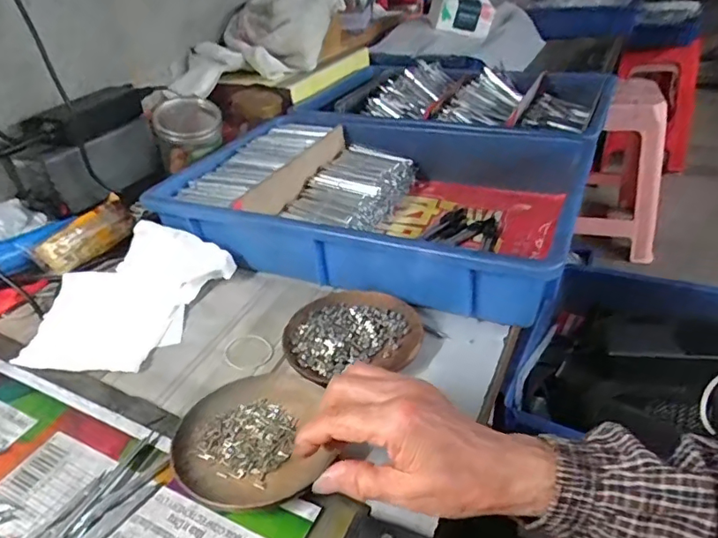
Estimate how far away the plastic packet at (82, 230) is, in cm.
60.3
